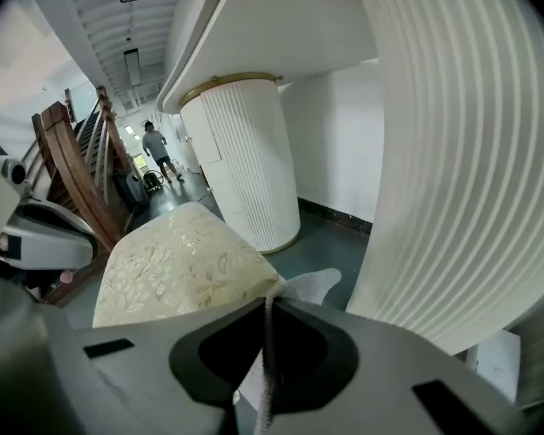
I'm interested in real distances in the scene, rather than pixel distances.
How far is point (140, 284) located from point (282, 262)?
1.943ft

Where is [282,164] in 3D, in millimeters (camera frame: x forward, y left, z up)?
(577, -42, 209)

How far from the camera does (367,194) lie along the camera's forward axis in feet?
1.990

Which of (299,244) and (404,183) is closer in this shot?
(404,183)

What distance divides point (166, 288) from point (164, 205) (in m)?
2.245

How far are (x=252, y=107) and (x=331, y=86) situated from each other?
0.352 meters

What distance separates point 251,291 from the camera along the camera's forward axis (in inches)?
5.36

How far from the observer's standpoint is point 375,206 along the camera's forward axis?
597 mm

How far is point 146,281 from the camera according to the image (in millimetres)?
138

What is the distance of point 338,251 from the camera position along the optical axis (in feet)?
2.163

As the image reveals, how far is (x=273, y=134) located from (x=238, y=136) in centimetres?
13.0

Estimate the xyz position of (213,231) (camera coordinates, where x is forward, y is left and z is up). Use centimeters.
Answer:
(20.7, 8.4, -2.0)

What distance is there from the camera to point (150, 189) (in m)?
2.994

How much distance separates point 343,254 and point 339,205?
26.1cm

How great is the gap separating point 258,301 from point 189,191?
236.4cm

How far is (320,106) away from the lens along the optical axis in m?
0.564

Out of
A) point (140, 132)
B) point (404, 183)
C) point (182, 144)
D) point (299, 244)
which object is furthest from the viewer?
point (140, 132)

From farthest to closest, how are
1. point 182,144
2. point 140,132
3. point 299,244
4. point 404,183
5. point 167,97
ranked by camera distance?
1. point 140,132
2. point 182,144
3. point 299,244
4. point 167,97
5. point 404,183

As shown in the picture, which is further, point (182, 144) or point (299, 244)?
point (182, 144)

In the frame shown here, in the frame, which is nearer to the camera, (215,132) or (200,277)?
(200,277)

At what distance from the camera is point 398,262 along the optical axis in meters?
0.147

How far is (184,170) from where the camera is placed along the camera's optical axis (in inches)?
154.29

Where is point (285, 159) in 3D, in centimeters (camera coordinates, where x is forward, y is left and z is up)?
(58.7, -5.5, 23.4)
